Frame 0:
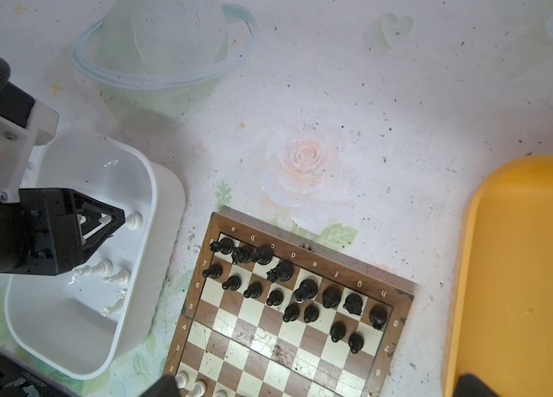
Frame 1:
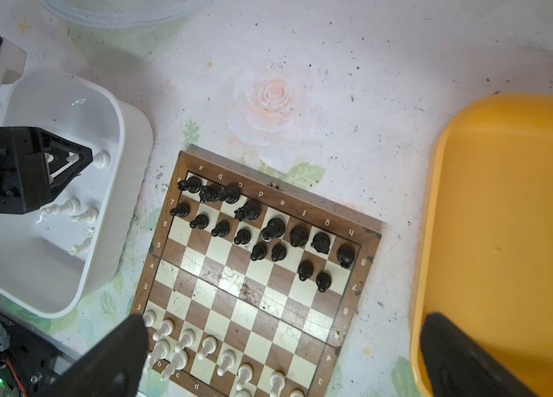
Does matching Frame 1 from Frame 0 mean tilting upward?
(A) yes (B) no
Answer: (B)
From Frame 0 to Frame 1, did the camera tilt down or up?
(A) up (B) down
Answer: (B)
